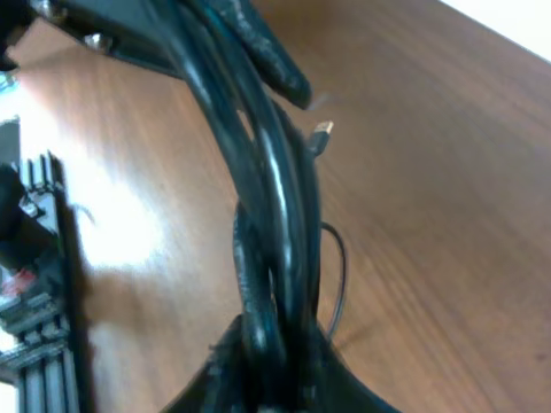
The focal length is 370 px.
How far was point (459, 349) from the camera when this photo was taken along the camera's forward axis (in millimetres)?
351

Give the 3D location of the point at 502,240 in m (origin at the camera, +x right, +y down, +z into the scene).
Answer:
(0.249, 0.037, 0.407)

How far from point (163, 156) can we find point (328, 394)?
1.815 ft

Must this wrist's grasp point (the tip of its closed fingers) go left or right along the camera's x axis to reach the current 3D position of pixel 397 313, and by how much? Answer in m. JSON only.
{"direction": "right", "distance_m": 0.125}

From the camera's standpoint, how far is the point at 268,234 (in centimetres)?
8.5

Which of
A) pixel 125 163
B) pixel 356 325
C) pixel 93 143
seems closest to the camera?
pixel 356 325

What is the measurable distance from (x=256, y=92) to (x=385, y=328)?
34.7cm

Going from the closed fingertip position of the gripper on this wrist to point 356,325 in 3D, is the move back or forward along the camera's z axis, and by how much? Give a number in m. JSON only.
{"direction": "forward", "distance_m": 0.285}

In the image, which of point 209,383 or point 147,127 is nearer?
point 209,383

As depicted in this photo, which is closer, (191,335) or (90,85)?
(191,335)

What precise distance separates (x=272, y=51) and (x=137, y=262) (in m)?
0.43

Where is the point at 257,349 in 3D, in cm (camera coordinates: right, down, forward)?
(-0.4, 3.1, 8.0)

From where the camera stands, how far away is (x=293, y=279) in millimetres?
83

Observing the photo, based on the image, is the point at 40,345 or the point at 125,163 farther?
the point at 125,163

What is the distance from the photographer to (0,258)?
1.347ft

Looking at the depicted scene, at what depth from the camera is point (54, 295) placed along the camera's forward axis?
426 mm

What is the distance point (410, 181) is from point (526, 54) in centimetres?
31.8

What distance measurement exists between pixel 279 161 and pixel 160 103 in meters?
0.63

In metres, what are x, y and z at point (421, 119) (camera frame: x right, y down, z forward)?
(0.208, -0.123, 0.529)

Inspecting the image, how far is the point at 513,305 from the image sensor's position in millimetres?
366

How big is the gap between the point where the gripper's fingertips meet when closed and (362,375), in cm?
29.8

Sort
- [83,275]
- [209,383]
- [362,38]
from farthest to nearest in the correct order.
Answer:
1. [362,38]
2. [83,275]
3. [209,383]

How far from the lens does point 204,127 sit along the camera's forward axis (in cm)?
59.3

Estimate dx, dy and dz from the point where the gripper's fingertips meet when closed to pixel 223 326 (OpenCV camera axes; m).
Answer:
(-0.056, 0.095, 0.306)

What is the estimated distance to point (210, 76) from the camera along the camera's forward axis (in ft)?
0.25

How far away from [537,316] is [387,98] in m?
0.35

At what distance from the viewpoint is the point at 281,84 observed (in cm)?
8.4
